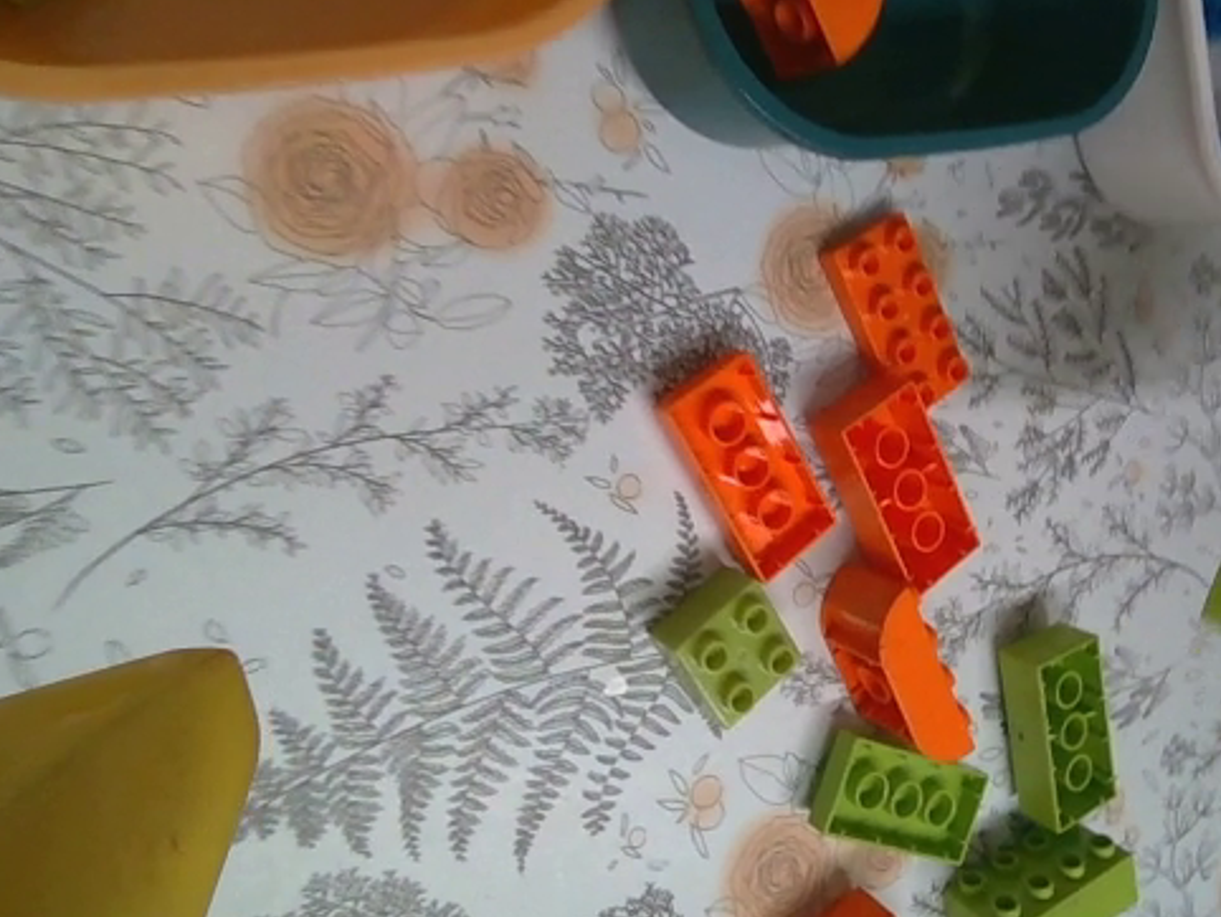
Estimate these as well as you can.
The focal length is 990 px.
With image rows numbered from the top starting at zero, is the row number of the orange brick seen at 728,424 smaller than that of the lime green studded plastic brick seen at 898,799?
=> Yes.
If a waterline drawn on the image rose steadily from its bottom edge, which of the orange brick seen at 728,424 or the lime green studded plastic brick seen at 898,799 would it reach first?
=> The lime green studded plastic brick.
